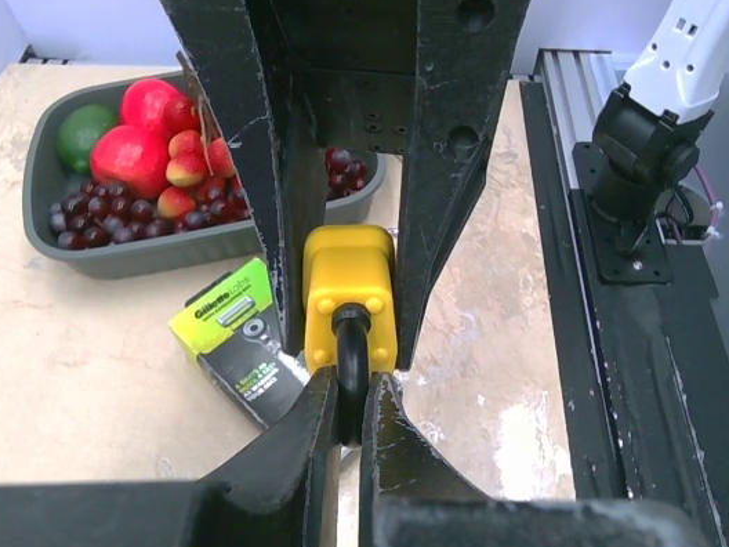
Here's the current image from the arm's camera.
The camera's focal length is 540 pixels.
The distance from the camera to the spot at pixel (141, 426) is 18 inches.
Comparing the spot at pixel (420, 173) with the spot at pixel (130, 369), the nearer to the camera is the spot at pixel (420, 173).
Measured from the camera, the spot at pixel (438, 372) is 19 inches away.
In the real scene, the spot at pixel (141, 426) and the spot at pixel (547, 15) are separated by 27 inches, point to point.
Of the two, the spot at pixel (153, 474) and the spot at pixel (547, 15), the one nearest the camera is the spot at pixel (153, 474).
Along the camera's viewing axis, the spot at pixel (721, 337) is 19 inches out.
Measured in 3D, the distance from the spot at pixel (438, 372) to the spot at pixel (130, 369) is 11 inches.
